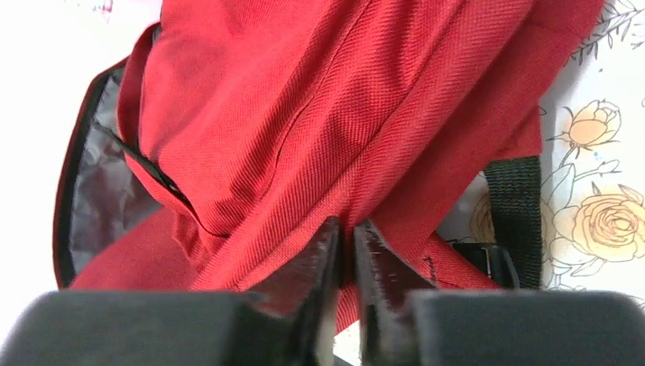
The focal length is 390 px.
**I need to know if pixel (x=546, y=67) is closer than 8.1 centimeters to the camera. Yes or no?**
No.

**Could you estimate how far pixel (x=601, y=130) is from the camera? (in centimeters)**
Approximately 14.1 centimeters.

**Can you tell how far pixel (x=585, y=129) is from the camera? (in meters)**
Approximately 0.146 meters.

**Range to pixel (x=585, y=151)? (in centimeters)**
Approximately 14.6 centimeters.

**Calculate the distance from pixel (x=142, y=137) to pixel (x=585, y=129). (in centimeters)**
Approximately 20.5 centimeters.

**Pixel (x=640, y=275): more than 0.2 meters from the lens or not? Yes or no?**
No.

